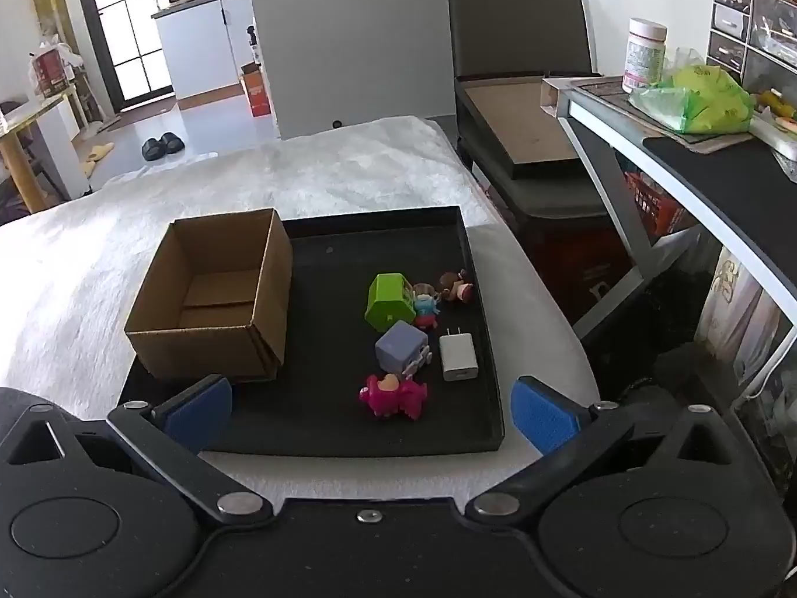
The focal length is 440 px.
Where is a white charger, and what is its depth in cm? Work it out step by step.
Position in the image: (456, 348)
Endpoints: (455, 333), (462, 380)
Size in pixels = sqrt((462 - 455)^2 + (380 - 333)^2) = 48 px
Real size ≈ 4.6 cm
Depth = focal length * real size / size in pixels = 440 * 4.6 / 48 = 42.2 cm
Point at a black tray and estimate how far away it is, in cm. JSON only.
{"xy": [310, 414], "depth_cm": 38.5}
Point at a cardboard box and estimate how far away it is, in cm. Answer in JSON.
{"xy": [210, 306], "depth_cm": 49.1}
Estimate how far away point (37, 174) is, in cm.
136.6
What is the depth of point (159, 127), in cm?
228.9
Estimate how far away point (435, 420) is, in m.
0.369
